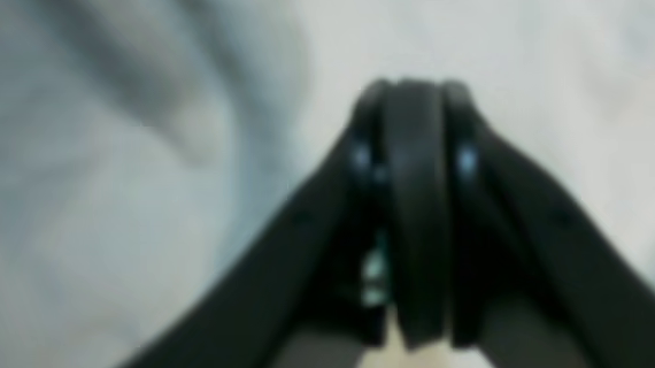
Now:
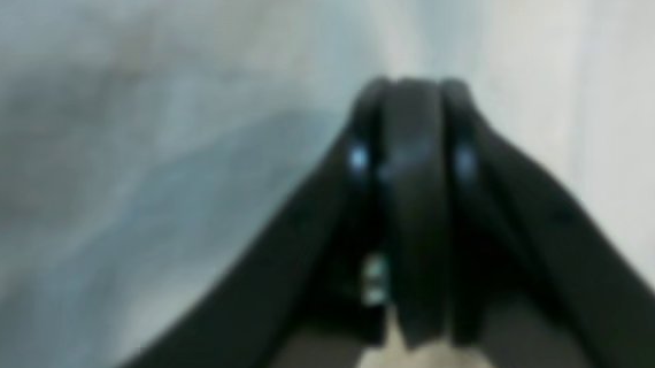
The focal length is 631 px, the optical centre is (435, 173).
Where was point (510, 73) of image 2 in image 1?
out of view
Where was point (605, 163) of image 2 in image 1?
out of view
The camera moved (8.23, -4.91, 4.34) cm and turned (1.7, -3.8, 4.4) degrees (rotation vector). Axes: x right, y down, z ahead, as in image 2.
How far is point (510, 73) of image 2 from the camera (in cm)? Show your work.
In image 1: out of view, so can't triangulate
Estimated depth ≈ 14.1 cm
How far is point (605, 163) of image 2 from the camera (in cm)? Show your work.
In image 1: out of view, so can't triangulate
Estimated depth ≈ 15.2 cm
